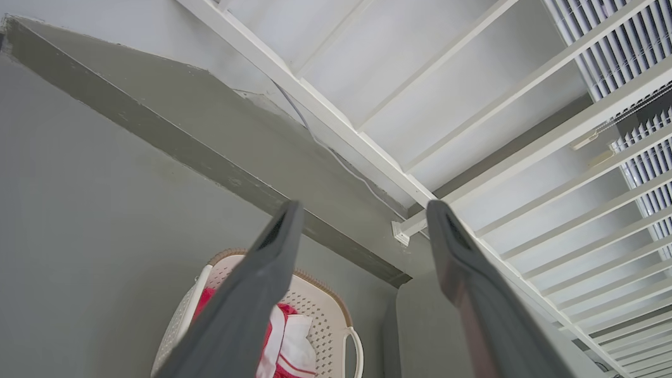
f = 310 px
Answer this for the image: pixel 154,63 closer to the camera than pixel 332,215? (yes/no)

yes

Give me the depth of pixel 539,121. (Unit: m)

about 1.005 meters

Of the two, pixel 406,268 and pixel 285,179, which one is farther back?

pixel 406,268

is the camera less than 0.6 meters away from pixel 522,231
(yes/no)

no

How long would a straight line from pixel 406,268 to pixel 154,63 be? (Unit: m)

about 0.854 meters

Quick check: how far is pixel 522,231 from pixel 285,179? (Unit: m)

about 0.924 meters

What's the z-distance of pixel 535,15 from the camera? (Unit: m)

about 0.812 meters

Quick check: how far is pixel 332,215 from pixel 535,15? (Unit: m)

about 0.785 meters

